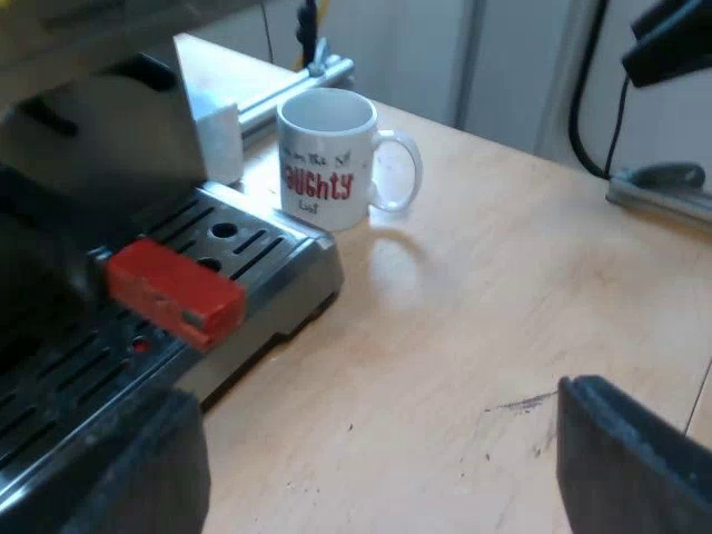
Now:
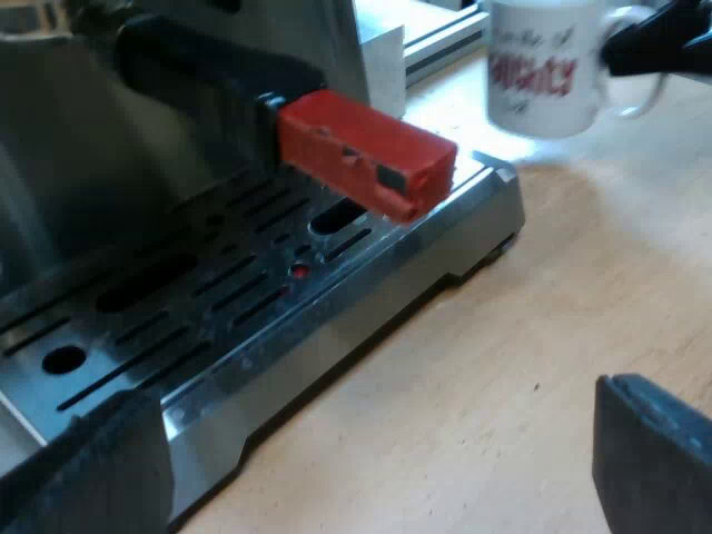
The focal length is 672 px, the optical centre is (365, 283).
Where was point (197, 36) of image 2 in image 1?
[33, 190]
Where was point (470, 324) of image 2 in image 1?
[297, 376]
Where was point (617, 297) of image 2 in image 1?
[418, 343]
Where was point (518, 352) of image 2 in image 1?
[337, 397]
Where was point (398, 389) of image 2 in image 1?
[235, 441]
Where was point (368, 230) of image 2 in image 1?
hidden
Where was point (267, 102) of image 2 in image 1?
[96, 257]
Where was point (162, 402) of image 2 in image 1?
[15, 480]
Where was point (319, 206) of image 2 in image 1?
hidden
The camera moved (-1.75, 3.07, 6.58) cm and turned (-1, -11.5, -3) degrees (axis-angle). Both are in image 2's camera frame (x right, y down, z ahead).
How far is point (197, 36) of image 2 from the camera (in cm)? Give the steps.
Match in image 1: (33, 190)
Lens distortion: small
With the camera's turn undone = (33, 190) rotated by (1, 11.5, 3) degrees = (192, 172)
Shift in y = 172 - 36 = 136 px
Pixels from centre = 172 - 283 = -111 px
Depth = (focal length * move down - pixels from centre * move ahead) / shift = (672 * 3.07 - (-111) * 6.58) / 136 = (2063.04 - (-730.38)) / 136 = 2793.42 / 136 = 20.5 cm
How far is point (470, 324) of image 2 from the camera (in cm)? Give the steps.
Match in image 1: (297, 376)
Lens distortion: small
With the camera's turn undone = (297, 376) rotated by (1, 11.5, 3) degrees = (428, 364)
Shift in x = 428 - 470 = -42 px
Pixels from centre = 428 - 365 = 63 px
Depth = (focal length * move right - pixels from centre * move ahead) / shift = (672 * (-1.75) - 63 * 6.58) / (-42) = (-1176 - 414.54) / (-42) = -1590.54 / (-42) = 37.9 cm
